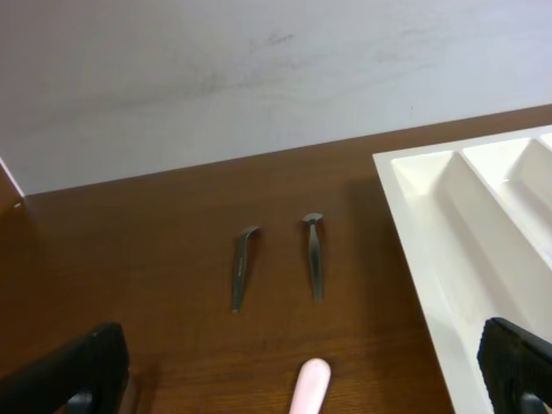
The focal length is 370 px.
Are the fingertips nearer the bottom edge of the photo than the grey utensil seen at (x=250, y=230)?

Yes.

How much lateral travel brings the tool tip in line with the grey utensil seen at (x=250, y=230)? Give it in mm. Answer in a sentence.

Lining my fingers up with the grey utensil seen at (x=250, y=230) takes a sideways move of 65 millimetres left.

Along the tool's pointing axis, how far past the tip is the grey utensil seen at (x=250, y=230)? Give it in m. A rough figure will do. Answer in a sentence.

Looking down the gripper's axis, the fingertips are behind the grey utensil seen at (x=250, y=230) by 0.30 metres.

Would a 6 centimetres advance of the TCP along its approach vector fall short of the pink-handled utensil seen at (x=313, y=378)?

yes

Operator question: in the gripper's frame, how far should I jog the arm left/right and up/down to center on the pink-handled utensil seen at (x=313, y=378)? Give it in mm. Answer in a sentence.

The in-plane displacement from the gripper axis to the pink-handled utensil seen at (x=313, y=378) amounts to 5 millimetres right and 146 millimetres down.

